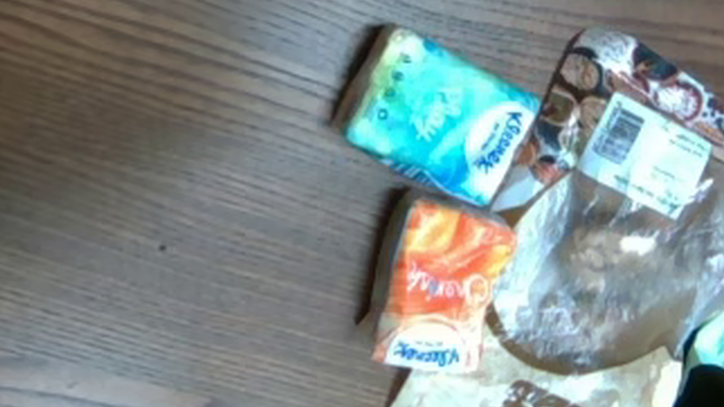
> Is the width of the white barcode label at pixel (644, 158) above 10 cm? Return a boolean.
false
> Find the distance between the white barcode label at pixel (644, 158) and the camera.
32.5 cm
